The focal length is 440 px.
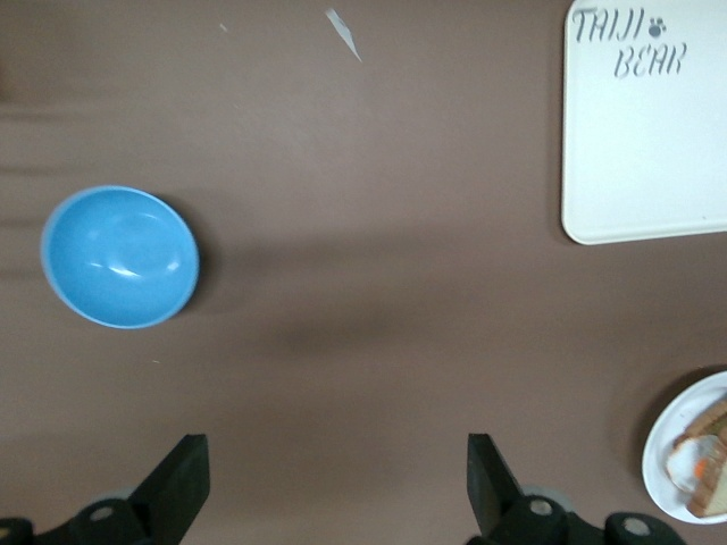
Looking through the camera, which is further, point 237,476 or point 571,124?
point 237,476

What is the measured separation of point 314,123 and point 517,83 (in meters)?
0.219

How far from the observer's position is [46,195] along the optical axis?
1.421 feet

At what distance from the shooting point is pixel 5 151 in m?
0.420

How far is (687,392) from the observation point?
550 mm

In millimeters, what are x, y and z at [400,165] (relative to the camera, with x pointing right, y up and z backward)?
(35, 119, -468)

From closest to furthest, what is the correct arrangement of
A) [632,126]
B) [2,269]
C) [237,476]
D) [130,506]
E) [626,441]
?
[130,506]
[2,269]
[632,126]
[237,476]
[626,441]

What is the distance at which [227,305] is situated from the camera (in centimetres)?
47.8

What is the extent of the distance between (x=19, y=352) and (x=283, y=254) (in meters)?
0.298

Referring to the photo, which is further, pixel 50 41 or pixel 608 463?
pixel 608 463

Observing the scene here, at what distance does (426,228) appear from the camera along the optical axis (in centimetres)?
48.6

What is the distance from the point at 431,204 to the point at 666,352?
1.201 feet

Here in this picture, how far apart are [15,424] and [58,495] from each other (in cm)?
9.8

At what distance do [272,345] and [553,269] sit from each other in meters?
0.337

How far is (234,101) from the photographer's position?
435 mm

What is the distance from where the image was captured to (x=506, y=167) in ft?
1.580

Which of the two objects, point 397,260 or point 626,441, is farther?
point 626,441

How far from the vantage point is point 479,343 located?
1.716ft

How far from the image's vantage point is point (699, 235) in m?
0.525

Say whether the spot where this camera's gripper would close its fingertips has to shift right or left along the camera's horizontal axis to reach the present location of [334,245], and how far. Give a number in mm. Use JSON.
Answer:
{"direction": "left", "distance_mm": 25}

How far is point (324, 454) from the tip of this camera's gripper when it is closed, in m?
0.398

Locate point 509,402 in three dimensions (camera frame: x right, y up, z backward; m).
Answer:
(0.177, -0.155, -0.545)

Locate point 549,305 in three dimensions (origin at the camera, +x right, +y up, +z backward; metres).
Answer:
(0.217, -0.034, -0.523)

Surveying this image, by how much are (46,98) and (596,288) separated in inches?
24.39

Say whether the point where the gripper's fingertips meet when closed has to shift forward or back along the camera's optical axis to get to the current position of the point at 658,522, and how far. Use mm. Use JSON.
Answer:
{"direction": "back", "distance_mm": 69}

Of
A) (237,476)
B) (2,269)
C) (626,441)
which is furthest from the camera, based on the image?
(626,441)

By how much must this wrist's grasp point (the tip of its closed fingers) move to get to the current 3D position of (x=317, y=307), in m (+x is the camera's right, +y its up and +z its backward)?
(-0.045, 0.029, -0.326)
